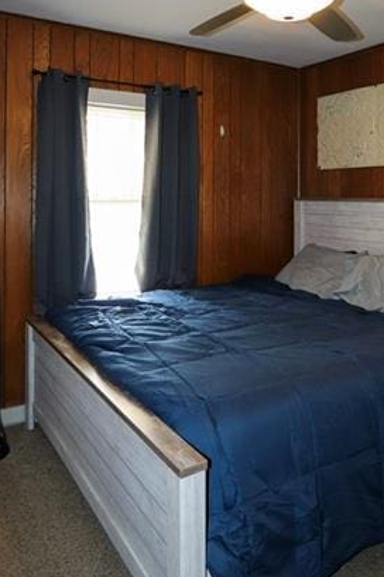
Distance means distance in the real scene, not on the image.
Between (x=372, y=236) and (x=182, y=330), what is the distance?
1738 mm

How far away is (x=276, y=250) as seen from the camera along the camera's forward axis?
433 cm

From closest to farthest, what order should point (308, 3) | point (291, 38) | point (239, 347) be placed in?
point (308, 3) → point (239, 347) → point (291, 38)

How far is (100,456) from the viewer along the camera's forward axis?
226 centimetres

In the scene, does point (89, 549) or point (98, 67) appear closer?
point (89, 549)

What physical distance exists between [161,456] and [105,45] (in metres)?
2.80

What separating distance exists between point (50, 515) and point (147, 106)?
2473 mm

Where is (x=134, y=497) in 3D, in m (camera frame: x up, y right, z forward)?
(-0.69, -0.18, 1.94)

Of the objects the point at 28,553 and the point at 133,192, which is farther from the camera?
the point at 133,192

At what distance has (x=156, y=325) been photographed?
8.98ft

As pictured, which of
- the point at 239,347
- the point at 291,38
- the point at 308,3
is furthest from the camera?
the point at 291,38

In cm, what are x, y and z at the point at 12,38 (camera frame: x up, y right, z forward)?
(156, -113, 308)

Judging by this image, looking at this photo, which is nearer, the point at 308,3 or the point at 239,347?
the point at 308,3

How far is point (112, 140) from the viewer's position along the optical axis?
11.6 feet

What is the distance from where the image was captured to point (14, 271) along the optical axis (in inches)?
133

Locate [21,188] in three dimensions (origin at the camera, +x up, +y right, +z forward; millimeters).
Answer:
(653, -1074, 3303)

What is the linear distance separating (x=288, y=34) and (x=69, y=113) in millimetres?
1576

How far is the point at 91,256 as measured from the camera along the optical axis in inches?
137

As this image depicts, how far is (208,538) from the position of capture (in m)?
1.67

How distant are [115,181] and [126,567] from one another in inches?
90.2

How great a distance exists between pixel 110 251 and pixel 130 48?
1.45 m

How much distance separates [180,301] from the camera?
10.8 ft

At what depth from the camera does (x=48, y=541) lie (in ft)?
7.82
